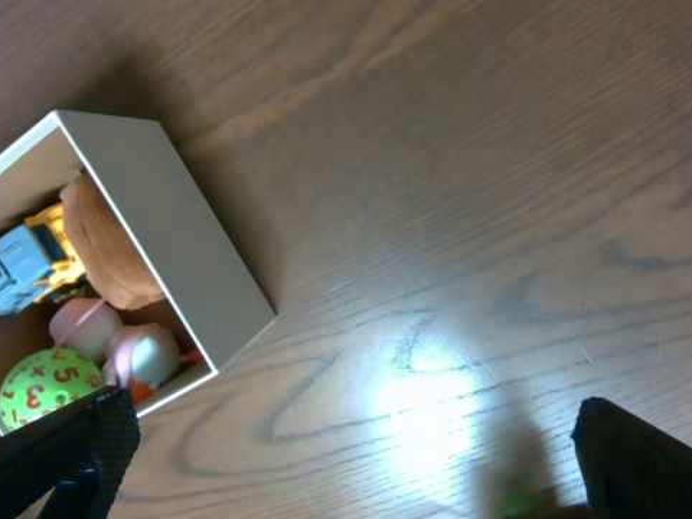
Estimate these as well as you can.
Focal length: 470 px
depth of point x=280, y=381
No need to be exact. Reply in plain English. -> Point x=280, y=381 has a depth from the camera of 398 mm.
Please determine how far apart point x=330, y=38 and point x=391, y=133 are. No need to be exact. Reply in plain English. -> Measured in 3D, the distance from point x=330, y=38 to point x=391, y=133 is 80 mm.
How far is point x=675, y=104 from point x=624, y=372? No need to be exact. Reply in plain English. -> The 3D distance between point x=675, y=104 and point x=624, y=372 comes to 186 mm.
